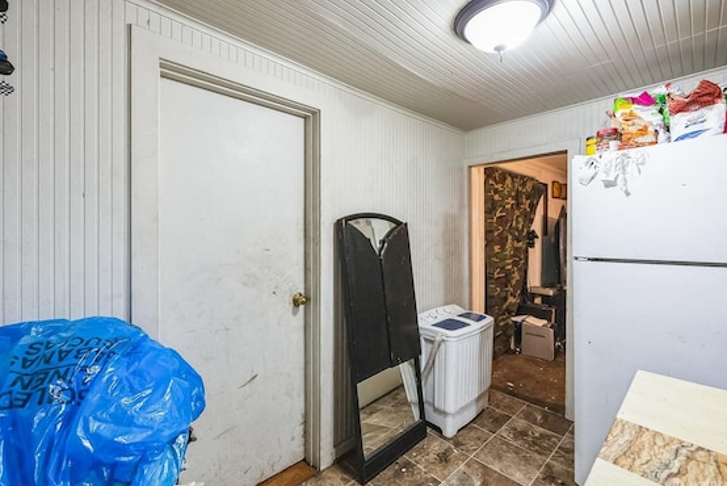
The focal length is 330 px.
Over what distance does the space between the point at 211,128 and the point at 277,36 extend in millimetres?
538

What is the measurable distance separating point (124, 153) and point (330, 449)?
1885 millimetres

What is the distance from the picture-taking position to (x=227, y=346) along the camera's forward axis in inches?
64.1

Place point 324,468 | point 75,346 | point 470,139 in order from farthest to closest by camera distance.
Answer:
point 470,139
point 324,468
point 75,346

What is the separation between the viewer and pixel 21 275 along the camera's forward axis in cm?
102

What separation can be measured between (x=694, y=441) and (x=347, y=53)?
188 centimetres

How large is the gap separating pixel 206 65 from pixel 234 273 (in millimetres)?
987

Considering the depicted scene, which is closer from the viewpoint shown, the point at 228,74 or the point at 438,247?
the point at 228,74

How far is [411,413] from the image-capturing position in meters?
2.23

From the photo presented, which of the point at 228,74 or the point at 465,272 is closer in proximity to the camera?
the point at 228,74

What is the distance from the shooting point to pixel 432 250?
2718 mm

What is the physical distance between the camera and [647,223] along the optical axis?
4.96ft

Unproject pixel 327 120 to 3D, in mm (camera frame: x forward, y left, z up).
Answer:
(1894, 221, 730)

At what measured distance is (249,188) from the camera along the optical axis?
1668 millimetres

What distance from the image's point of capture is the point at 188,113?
1444 millimetres

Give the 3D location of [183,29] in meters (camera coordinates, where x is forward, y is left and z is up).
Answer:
(1.34, 0.79, 0.93)

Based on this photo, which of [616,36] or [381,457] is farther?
[381,457]

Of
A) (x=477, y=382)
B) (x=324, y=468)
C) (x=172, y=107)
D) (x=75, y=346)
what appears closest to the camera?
(x=75, y=346)

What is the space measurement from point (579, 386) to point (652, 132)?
126 centimetres

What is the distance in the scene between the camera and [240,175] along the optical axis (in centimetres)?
163

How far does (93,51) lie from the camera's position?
44.2 inches

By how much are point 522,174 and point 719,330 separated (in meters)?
2.98

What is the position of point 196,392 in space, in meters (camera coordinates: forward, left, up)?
(0.80, 0.42, -0.37)
